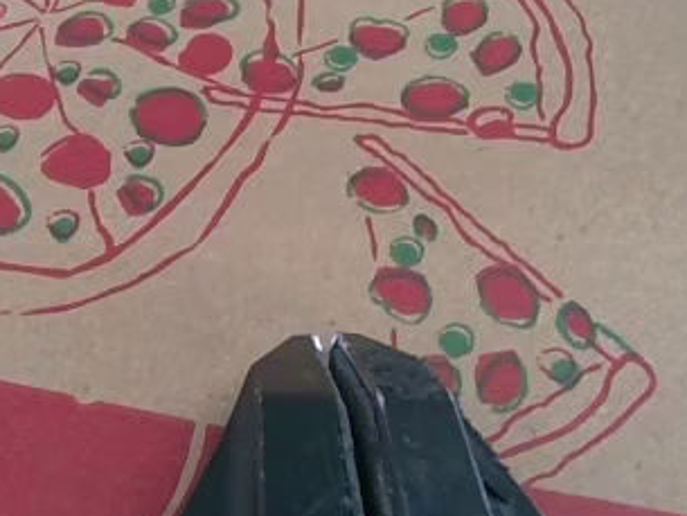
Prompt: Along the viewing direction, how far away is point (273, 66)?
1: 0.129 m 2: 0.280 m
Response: 1

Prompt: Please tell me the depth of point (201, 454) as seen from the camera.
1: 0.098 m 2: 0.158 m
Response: 1

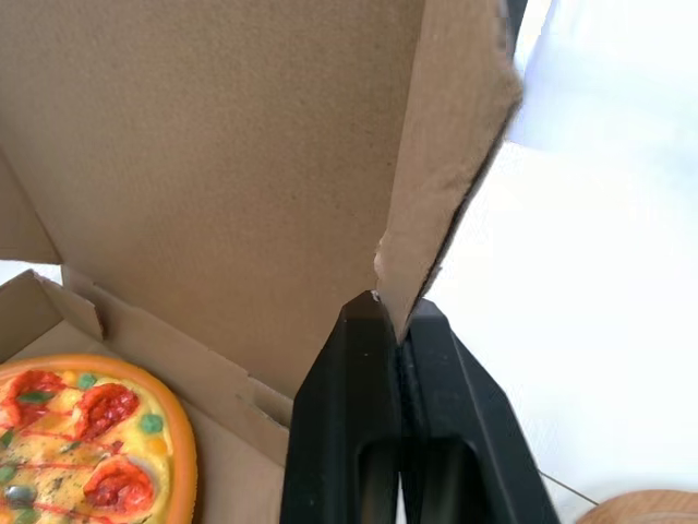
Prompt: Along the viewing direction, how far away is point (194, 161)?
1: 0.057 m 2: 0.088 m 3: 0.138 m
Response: 3

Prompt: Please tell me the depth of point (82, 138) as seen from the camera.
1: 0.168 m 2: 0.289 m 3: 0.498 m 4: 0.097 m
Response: 1

